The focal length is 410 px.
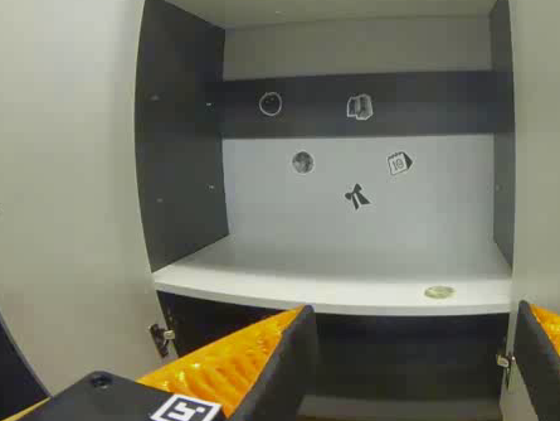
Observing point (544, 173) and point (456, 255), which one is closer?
point (544, 173)

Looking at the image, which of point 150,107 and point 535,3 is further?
point 150,107

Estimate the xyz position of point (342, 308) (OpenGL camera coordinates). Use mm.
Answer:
(64, -125, -441)

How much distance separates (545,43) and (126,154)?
49.0 centimetres

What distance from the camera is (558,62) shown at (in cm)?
20.6

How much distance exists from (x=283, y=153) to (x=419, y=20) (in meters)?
0.356

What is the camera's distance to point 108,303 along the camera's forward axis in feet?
1.560

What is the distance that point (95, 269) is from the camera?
457mm

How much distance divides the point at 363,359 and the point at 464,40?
0.626 m

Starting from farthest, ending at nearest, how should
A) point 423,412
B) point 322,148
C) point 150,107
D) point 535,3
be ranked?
1. point 322,148
2. point 150,107
3. point 423,412
4. point 535,3

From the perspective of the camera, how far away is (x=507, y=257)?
0.477 metres

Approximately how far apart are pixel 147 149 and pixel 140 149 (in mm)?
18

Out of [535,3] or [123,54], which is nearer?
[535,3]

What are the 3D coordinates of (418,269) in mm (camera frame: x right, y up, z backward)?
(184, -95, -524)

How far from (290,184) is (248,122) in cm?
14.8

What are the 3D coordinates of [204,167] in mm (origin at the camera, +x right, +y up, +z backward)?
(-134, 80, -697)

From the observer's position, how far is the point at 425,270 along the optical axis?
1.684ft

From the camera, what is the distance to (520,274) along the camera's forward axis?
343mm

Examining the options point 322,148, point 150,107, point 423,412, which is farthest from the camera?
point 322,148

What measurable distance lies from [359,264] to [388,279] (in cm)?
8.8

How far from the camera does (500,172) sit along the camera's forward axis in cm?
53.9

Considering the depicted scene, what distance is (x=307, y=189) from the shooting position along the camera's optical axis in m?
0.713

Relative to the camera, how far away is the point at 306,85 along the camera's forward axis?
2.200ft
